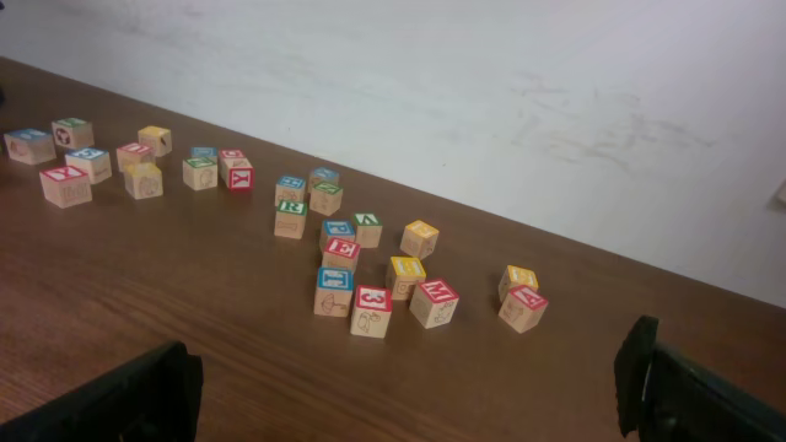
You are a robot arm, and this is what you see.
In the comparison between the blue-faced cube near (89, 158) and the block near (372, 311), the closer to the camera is the block.
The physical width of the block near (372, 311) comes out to 29 mm.
